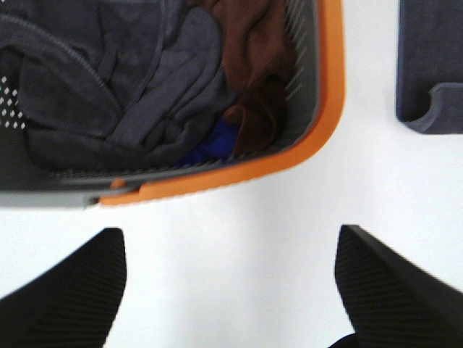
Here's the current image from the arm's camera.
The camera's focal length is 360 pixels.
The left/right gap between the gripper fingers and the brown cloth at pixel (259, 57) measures three centimetres to the right.
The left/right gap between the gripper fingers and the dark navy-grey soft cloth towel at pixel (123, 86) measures nine centimetres to the left.
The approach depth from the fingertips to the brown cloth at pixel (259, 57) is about twenty centimetres.
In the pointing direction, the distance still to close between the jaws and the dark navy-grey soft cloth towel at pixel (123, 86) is twenty-three centimetres.
